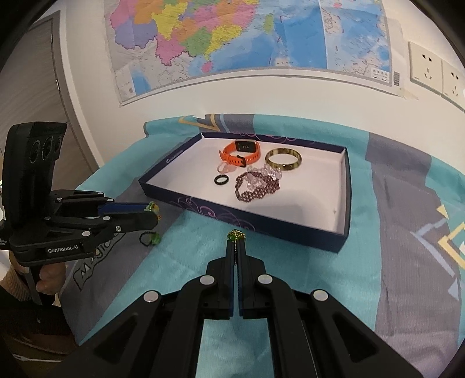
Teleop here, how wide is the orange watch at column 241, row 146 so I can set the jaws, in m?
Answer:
Roughly 0.072 m
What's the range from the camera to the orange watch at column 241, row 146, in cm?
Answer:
Roughly 32.2 cm
